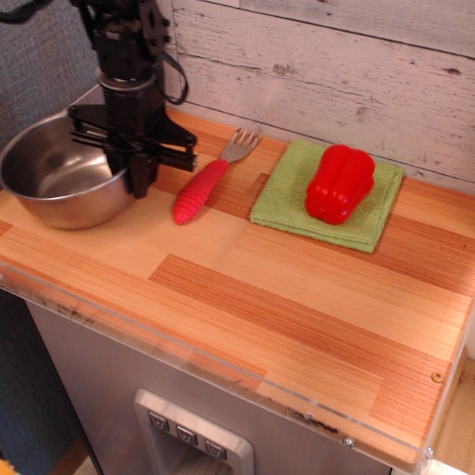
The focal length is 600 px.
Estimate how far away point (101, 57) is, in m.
0.400
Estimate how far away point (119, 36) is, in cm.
38.4
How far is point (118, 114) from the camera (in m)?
0.432
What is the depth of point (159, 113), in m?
0.461
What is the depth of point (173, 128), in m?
0.451
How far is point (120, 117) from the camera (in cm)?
43.4
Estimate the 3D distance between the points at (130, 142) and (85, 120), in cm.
3.7
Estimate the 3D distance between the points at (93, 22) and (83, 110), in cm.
8.0
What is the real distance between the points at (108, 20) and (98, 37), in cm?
1.6
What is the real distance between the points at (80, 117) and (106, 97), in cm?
3.9
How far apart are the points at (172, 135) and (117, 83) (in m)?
0.058
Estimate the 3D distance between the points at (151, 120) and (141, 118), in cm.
2.2
